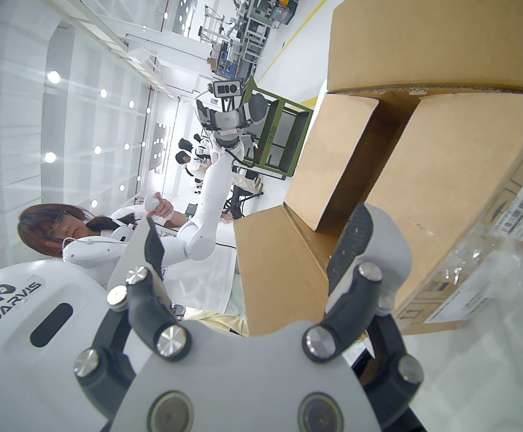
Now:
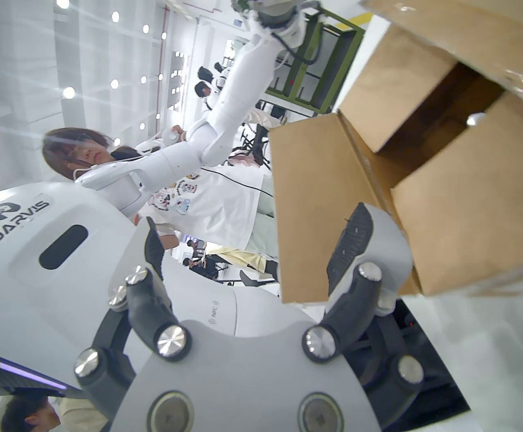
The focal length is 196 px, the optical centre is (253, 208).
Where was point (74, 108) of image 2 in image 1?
[53, 171]
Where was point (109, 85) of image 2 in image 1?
[92, 151]
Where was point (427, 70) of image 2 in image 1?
[338, 173]
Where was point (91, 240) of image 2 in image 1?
[76, 317]
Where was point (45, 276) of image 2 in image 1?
[35, 354]
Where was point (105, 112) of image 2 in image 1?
[85, 176]
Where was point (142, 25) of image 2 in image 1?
[128, 101]
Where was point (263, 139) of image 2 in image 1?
[240, 198]
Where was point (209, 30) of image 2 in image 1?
[189, 107]
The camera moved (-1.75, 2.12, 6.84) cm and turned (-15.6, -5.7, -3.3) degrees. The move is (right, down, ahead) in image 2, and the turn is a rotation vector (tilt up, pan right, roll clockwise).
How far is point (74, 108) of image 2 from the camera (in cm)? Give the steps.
Match in image 1: (53, 171)
Lens distortion: too large to triangulate
Estimated depth ≈ 382.8 cm
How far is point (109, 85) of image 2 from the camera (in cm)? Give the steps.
Match in image 1: (92, 151)
Lens distortion: too large to triangulate
Estimated depth ≈ 442.8 cm
